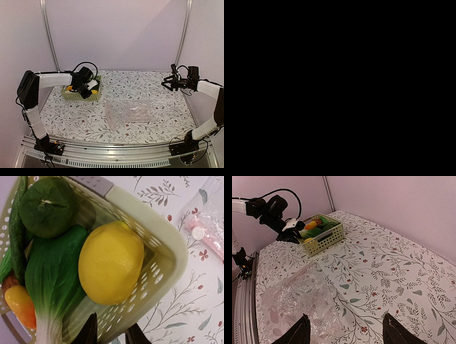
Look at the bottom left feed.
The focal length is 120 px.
Lateral offset, tool tip to the bok choy @ (x=52, y=281)? left by 3 inches
depth of the cucumber @ (x=16, y=228) roughly 5 inches
If the gripper were to line up with the cucumber @ (x=16, y=228), would it shift left or right? left
Give the two-axis move, ignoring depth, that centers the gripper on the yellow lemon @ (x=110, y=261). left by 0 inches, up by 2 inches
Is the gripper going to be short of the bok choy @ (x=52, y=281) even after moving 0.65 inches in the direction it points? yes
